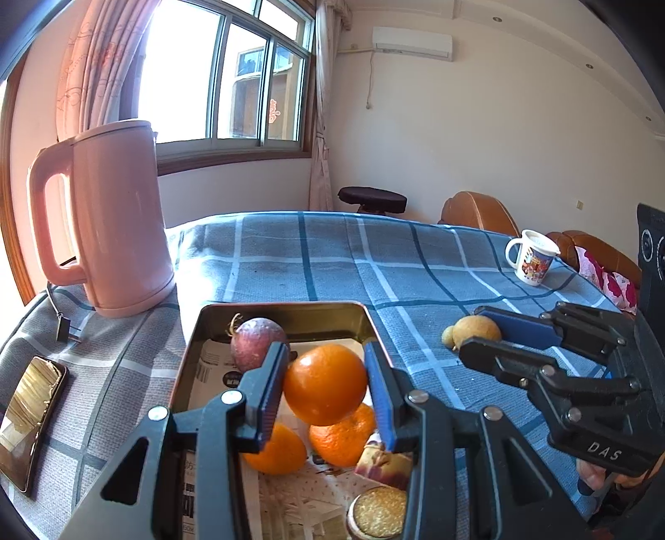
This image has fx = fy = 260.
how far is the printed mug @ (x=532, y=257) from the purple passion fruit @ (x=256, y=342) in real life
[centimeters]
53.7
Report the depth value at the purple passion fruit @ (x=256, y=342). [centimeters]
17.8
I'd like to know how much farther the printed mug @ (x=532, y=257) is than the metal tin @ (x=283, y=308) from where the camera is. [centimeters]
16.6
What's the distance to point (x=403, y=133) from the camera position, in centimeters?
207.9
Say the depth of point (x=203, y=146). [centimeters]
111.4
